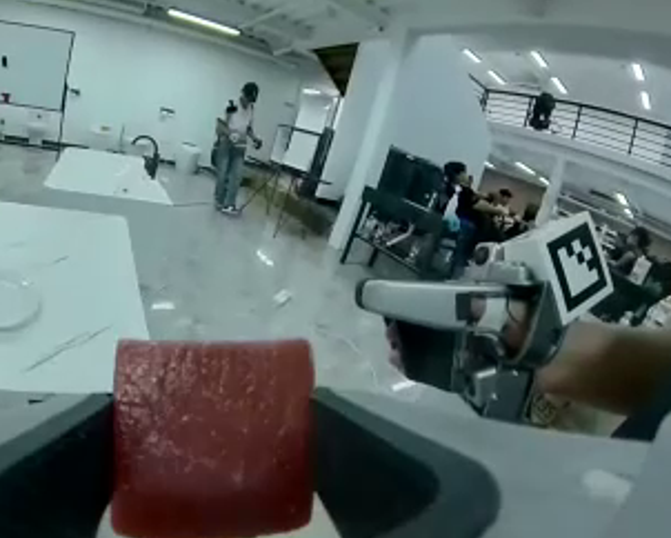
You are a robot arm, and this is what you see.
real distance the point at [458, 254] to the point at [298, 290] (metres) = 1.6
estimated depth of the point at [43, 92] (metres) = 2.4
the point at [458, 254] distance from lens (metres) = 3.4
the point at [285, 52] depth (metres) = 5.0
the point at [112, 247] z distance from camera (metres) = 0.7
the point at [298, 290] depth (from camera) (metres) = 2.7
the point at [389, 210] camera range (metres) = 3.3
